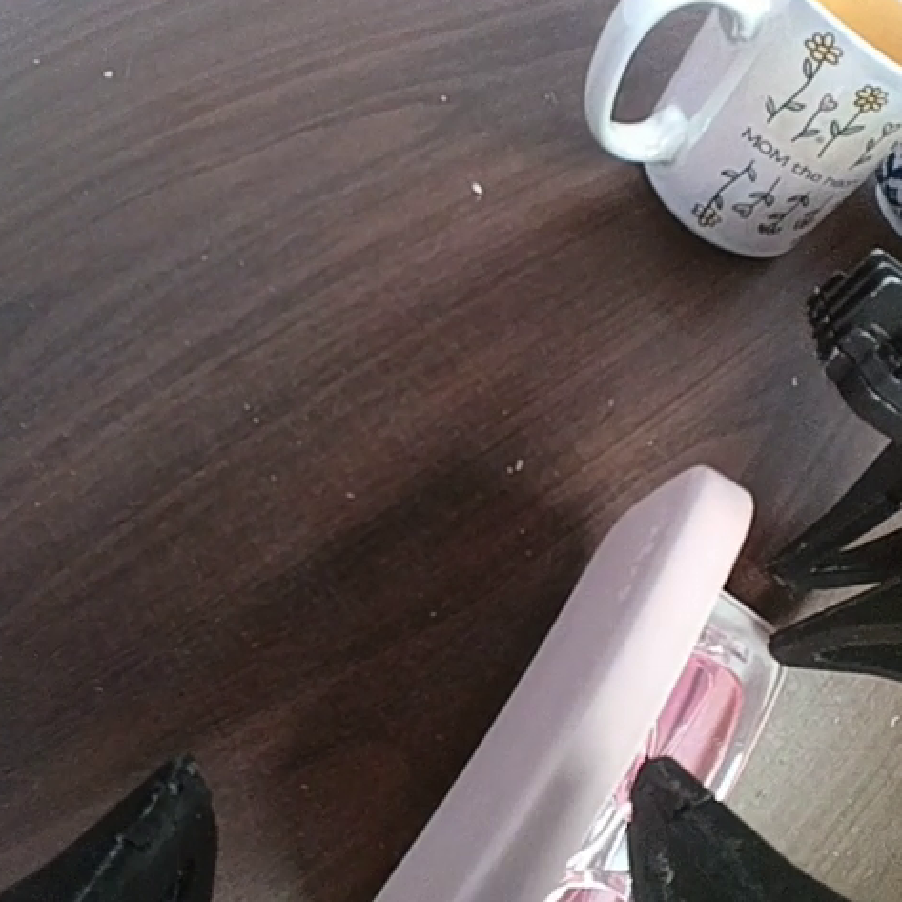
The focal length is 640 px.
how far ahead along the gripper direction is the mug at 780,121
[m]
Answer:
The mug at 780,121 is 0.142 metres ahead.
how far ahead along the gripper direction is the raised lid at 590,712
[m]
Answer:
The raised lid at 590,712 is 0.017 metres ahead.
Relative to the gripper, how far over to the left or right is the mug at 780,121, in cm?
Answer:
Something like 12.1 centimetres right.
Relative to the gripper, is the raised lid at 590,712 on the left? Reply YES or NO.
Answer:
NO
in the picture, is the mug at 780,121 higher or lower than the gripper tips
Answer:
In the picture, the mug at 780,121 appears higher than the gripper tips.
